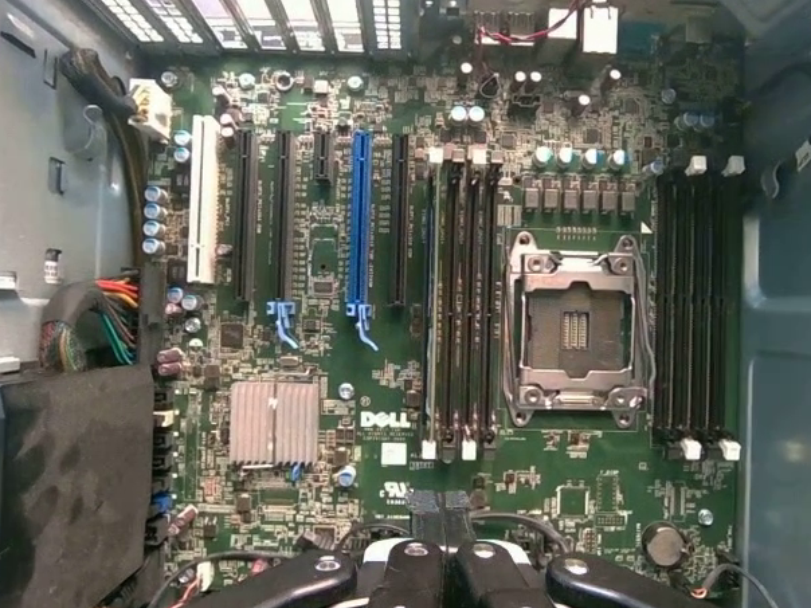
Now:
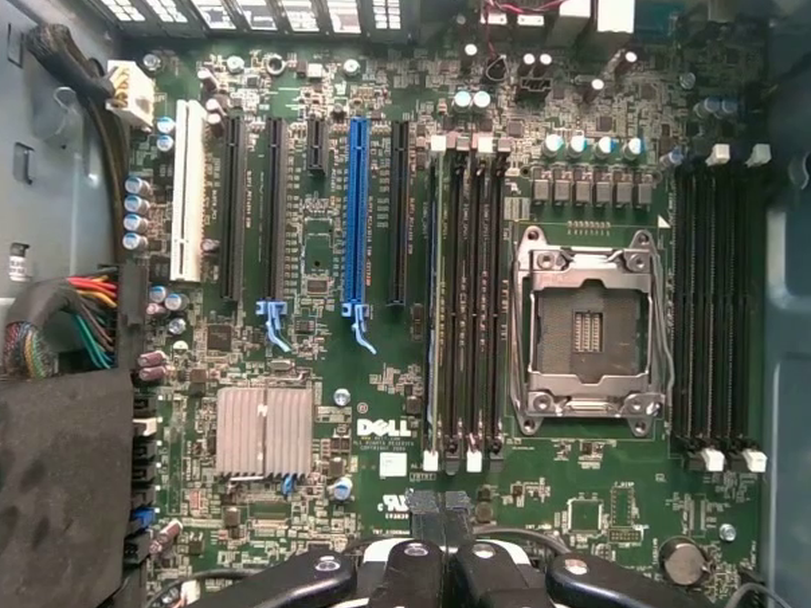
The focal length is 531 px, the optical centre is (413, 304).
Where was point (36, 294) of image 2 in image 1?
[69, 295]
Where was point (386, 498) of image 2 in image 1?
[387, 485]
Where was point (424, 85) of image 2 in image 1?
[423, 100]
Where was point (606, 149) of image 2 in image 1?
[592, 160]
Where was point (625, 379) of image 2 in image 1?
[610, 374]
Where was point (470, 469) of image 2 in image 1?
[465, 457]
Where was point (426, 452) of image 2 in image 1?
[424, 442]
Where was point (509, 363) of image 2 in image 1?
[502, 359]
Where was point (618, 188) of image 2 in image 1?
[603, 196]
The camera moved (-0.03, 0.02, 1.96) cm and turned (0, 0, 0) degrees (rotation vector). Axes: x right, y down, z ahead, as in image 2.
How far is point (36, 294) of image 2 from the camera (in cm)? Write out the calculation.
Match in image 1: (69, 295)
Lens distortion: small
With the camera's turn undone = (69, 295) rotated by (0, 0, 0) degrees = (69, 295)
Shift in x = 69 - 36 = 33 px
Pixels from centre = 69 - 413 = -344 px
Depth = (focal length · move right - pixels from centre · move ahead) / shift = (531 · (-0.03) - (-344) · 1.96) / 33 = (-15.93 - (-674.24)) / 33 = 658.31 / 33 = 19.9 cm
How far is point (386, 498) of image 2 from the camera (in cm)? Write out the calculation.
Match in image 1: (387, 485)
Lens distortion: small
With the camera's turn undone = (387, 485) rotated by (0, 0, 0) degrees = (387, 485)
Shift in y = 485 - 498 = -13 px
Pixels from centre = 485 - 304 = 181 px
Depth = (focal length · move down - pixels from centre · move ahead) / shift = (531 · 0.02 - 181 · 1.96) / (-13) = (10.62 - 354.76) / (-13) = -344.14 / (-13) = 26.5 cm
